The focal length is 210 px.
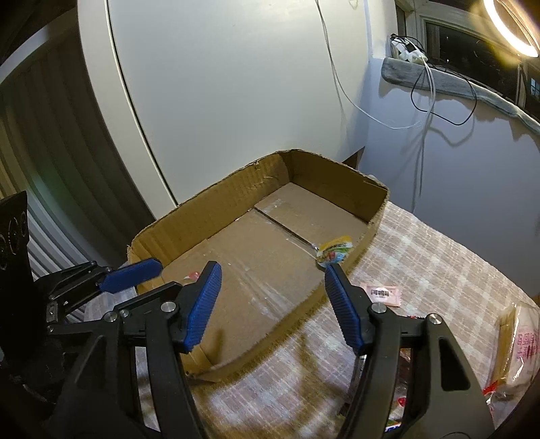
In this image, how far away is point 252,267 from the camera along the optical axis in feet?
0.75

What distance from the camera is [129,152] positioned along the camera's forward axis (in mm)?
211

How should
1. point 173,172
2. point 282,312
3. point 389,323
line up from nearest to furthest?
point 389,323, point 282,312, point 173,172

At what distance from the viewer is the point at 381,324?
61 millimetres

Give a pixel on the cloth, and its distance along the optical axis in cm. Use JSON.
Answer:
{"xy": [422, 257], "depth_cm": 19.9}

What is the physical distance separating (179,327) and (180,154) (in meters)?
0.26

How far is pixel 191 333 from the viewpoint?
0.208 ft

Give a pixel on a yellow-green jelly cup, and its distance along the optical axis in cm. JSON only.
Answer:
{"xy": [334, 252], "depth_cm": 21.5}

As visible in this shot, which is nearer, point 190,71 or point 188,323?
point 188,323

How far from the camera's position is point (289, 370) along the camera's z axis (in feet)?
0.47

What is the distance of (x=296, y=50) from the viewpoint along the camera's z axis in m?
0.30

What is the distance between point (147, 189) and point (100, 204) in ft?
0.59

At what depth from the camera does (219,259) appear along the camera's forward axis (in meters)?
0.24

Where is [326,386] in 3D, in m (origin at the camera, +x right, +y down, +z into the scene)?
(0.047, 0.147, 0.128)

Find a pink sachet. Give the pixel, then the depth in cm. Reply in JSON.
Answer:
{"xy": [383, 294], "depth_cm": 17.8}

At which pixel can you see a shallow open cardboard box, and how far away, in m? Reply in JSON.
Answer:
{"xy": [209, 216], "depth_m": 0.259}

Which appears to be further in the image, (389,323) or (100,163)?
(100,163)

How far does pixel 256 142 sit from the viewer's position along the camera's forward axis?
1.163ft

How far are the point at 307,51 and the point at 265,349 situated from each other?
474 mm

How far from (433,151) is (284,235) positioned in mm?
549

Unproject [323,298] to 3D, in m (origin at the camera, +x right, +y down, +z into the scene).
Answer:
(0.053, 0.084, 0.193)
